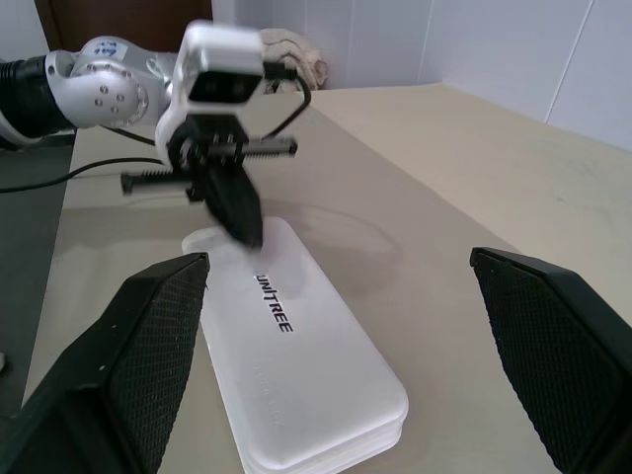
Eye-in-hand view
Prompt: Which sits closer to the camera, the point at [542, 108] or the point at [312, 66], in this frame?
Response: The point at [542, 108].

Prompt: The point at [351, 389] — depth?
Response: 20 cm.

Prompt: What's the z-distance of the point at [566, 362] from the camera?
Response: 7 cm.

Prompt: In this photo, does the point at [251, 310] lie less than 60 cm from the point the shot was taken from?
Response: Yes.

Prompt: Am I right that the point at [54, 109] is closer to the camera than the point at [115, 345], or not?
Response: No.

Prompt: I'd like to know the distance between the point at [566, 362] and the point at [351, 389].
Response: 15 cm.

Prompt: Measure how far the point at [542, 108] and the point at [312, 66] are from each other.
Response: 76 cm.

